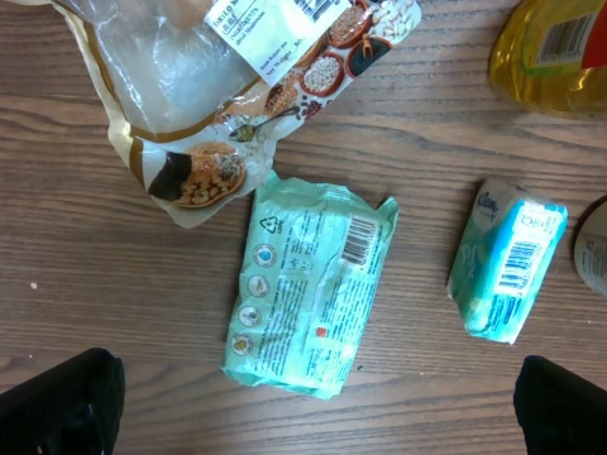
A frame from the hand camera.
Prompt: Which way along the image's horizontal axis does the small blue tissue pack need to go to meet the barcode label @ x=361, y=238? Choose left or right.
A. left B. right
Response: A

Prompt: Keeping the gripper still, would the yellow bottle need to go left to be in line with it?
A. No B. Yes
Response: B

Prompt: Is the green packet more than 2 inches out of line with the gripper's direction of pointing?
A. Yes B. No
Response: B

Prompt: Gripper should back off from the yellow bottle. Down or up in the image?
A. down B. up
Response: A

